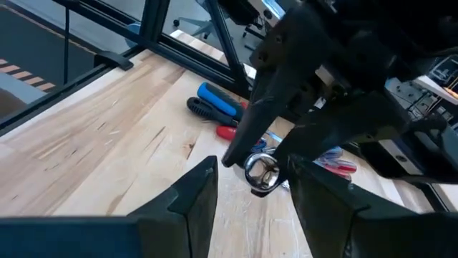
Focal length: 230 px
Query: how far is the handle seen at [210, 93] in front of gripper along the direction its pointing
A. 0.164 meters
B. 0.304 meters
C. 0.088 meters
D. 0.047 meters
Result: B.
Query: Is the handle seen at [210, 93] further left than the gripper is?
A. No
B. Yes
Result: B.
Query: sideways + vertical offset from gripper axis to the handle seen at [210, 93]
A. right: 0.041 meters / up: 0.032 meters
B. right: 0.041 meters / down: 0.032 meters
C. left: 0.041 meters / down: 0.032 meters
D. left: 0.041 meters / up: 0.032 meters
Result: C.
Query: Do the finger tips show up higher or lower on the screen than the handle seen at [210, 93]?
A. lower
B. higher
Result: A.
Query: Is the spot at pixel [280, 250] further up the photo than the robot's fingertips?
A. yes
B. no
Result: B.
